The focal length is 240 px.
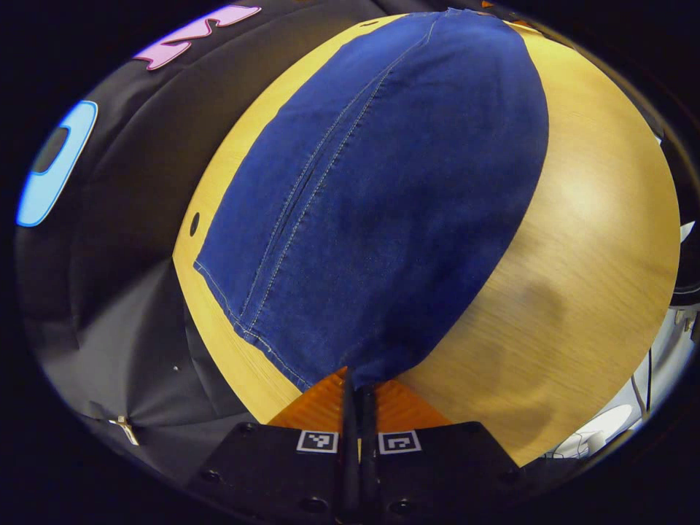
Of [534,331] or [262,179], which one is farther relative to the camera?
[262,179]

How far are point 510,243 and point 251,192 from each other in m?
0.286

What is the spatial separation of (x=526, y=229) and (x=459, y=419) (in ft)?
0.441

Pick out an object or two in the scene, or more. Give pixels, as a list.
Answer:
- wooden bench [588, 241]

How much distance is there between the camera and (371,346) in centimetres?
14.3

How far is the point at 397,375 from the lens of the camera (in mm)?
130

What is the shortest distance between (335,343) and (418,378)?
0.067 metres

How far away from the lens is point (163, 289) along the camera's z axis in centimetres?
49.1

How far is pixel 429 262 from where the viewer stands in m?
0.130

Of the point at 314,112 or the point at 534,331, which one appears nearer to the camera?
the point at 534,331

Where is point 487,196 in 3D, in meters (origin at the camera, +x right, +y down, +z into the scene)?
(0.078, -0.044, 0.112)

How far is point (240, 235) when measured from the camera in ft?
0.868

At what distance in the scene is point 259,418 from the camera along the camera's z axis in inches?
8.06

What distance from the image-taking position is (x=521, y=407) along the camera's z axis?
0.262 feet

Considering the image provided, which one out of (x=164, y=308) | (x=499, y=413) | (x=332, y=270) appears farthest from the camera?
(x=164, y=308)

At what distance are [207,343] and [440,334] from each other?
36.2 cm

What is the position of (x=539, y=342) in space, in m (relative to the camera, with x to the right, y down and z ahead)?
(0.100, 0.048, 0.087)

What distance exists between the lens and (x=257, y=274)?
0.751 ft
